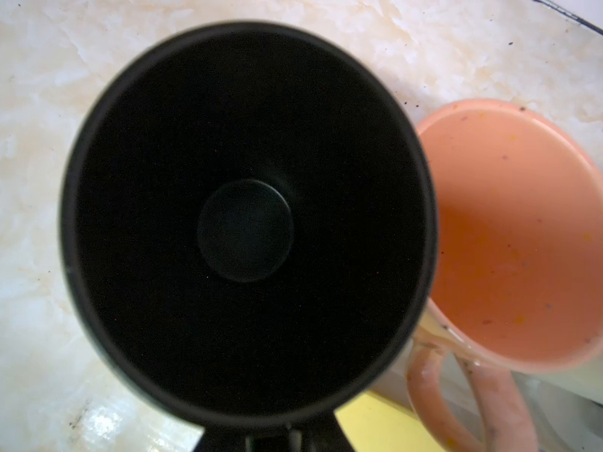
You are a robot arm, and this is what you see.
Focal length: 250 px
Operator: What's the depth of the spot at pixel column 431, row 222 in this frame, in millimetres?
Robot: ~70mm
Operator: Give me the direct distance from the spot at pixel column 431, row 222 to the spot at pixel column 77, row 98. Use millimetres.
Robot: ~231mm
Operator: How much further from the lens than the spot at pixel column 513, row 197 is the spot at pixel column 553, row 36, in millimetres?
Robot: ~135mm
